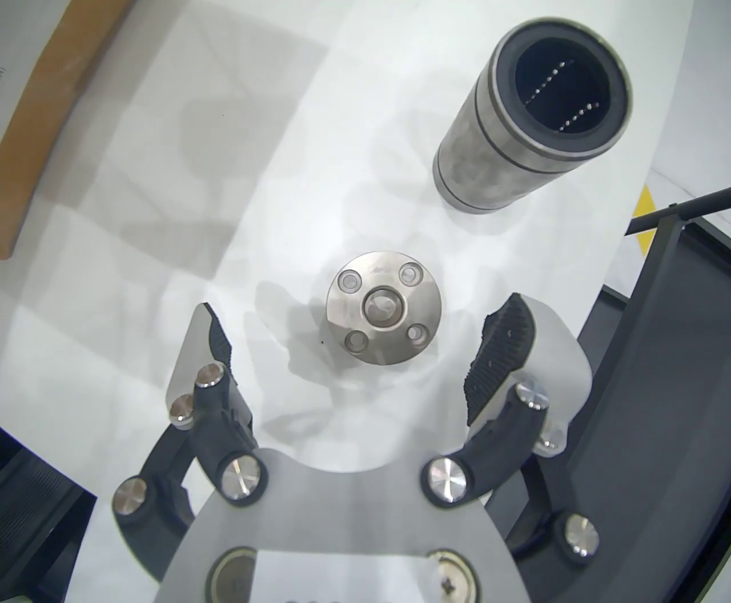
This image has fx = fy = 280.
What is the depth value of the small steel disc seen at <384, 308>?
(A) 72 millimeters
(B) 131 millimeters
B
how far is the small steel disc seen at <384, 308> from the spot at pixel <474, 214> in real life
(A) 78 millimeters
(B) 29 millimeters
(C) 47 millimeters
A
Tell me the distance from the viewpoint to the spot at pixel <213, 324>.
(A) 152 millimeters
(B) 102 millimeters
B
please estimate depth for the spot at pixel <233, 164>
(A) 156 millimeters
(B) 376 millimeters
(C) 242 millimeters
A
